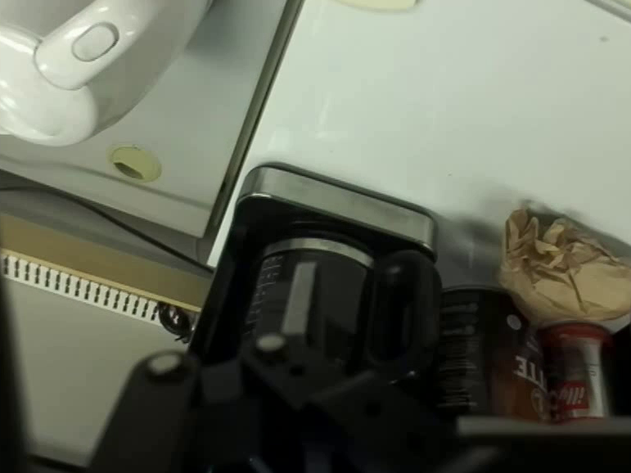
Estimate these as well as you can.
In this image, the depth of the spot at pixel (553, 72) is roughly forty-four centimetres.
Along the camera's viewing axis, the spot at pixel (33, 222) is eighty-five centimetres out.
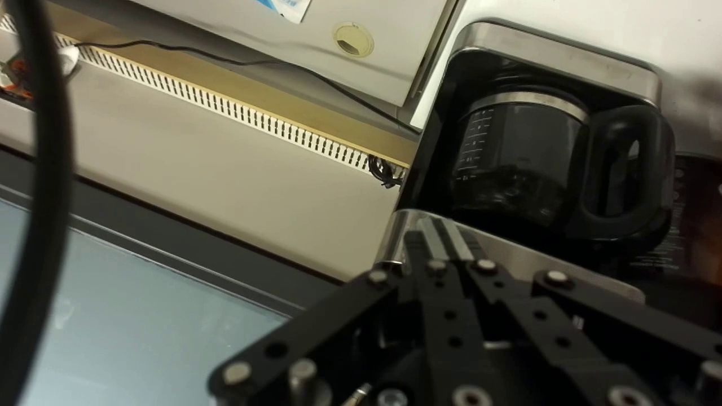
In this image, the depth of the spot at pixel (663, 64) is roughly thirty-eight centimetres.
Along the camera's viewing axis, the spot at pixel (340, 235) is sixty-nine centimetres out.
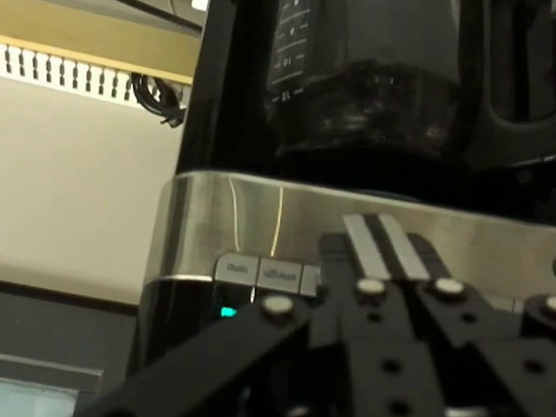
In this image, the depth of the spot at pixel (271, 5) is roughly thirty-six centimetres.
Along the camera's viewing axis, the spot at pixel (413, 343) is eleven centimetres out.
